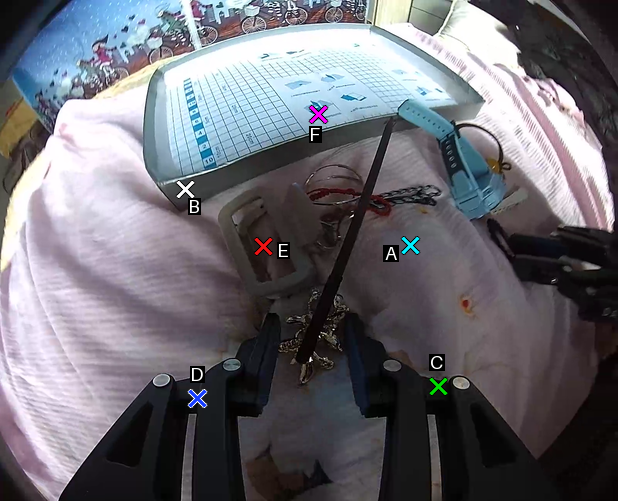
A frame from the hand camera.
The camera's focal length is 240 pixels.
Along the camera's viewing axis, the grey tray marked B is 0.132 m out.
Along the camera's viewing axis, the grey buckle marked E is 0.142 m out.
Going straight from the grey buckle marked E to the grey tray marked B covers 0.064 m.
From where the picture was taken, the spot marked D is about 0.061 m away.
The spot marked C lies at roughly 0.065 m from the camera.
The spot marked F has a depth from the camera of 0.191 m.
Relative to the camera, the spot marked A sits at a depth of 0.135 m.
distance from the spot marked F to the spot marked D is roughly 0.226 m
